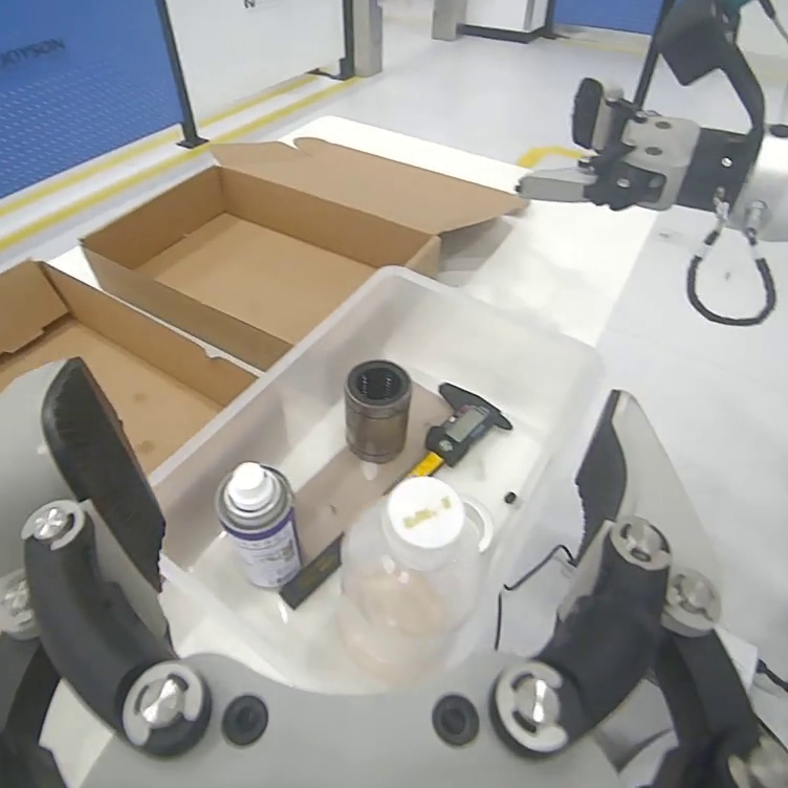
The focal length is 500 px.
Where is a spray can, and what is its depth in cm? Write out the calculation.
Pixel: (263, 523)
Edges: (225, 530), (295, 521)
Apparent size = sqrt((295 - 225)^2 + (530 - 521)^2) = 71 px
Actual size ≈ 3.9 cm
Distance from the camera = focal length * actual size / apparent size = 500 * 3.9 / 71 = 27.5 cm
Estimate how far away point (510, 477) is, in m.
0.40
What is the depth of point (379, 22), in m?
3.31
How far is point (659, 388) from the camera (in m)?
1.44
